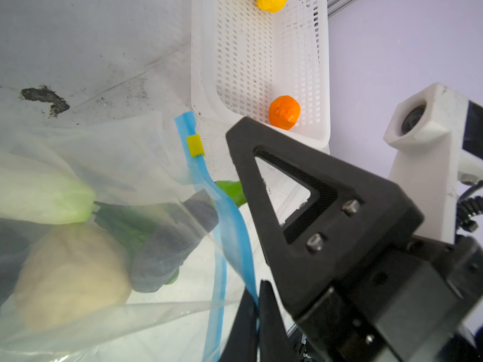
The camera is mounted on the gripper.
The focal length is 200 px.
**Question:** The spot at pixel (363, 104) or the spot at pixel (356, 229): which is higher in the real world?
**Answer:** The spot at pixel (356, 229)

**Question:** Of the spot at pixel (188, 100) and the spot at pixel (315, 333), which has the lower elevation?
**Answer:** The spot at pixel (188, 100)

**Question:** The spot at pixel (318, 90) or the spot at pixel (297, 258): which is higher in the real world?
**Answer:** The spot at pixel (297, 258)

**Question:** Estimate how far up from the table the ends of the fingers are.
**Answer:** ~8.1 inches

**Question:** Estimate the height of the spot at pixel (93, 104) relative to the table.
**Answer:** ~0.0 inches

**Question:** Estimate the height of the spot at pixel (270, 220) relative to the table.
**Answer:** ~8.5 inches

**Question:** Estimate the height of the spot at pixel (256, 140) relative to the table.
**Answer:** ~8.1 inches

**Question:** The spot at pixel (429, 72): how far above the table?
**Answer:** ~9.1 inches

